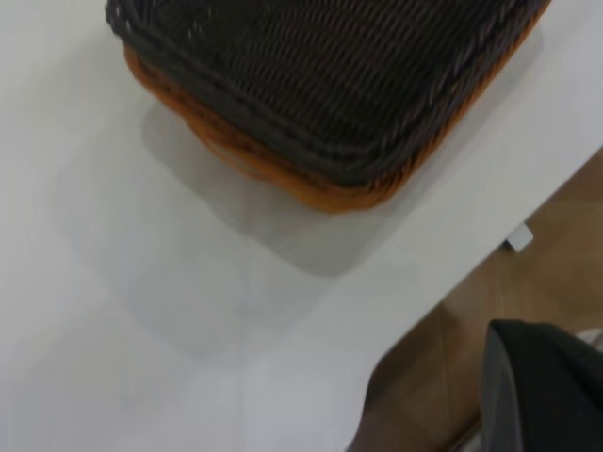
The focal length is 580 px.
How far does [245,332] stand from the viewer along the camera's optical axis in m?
0.403

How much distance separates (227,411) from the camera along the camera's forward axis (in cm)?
38.4

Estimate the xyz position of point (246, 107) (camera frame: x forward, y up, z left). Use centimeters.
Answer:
(32.9, 7.1, 3.5)

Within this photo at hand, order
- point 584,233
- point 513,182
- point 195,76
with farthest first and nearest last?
point 584,233
point 513,182
point 195,76

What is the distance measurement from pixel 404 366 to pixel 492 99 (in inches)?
30.01

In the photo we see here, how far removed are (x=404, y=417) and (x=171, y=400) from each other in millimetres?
811

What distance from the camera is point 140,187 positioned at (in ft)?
1.442

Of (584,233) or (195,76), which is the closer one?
(195,76)

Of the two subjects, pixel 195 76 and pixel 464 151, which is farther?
pixel 464 151

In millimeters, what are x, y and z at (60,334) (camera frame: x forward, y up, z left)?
(396, -70, 167)

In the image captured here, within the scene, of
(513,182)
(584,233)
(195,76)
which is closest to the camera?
(195,76)

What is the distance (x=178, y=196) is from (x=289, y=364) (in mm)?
152

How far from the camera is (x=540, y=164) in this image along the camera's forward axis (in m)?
0.459

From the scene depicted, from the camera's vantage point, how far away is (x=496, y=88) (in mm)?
480

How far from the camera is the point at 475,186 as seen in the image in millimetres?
450

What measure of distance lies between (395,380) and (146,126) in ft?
2.700

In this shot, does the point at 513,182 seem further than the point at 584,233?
No

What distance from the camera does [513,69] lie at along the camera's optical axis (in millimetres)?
486

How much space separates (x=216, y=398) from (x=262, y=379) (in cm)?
3.3

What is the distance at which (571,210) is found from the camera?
1.281m

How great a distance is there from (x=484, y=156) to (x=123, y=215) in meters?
0.282

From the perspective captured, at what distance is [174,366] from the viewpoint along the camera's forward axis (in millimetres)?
391

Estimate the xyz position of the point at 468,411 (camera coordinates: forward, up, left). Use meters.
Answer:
(1.117, -0.344, -0.309)
